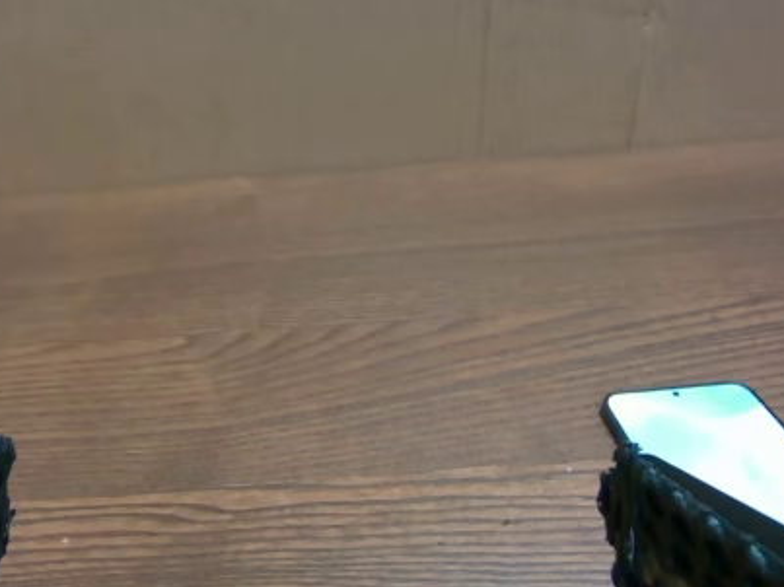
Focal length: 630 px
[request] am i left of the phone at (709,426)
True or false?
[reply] True.
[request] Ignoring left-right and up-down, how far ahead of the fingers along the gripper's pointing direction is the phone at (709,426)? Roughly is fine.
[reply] About 16 centimetres, forward only.
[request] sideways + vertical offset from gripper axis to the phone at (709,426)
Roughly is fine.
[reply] Move 19 centimetres right and 13 centimetres down.
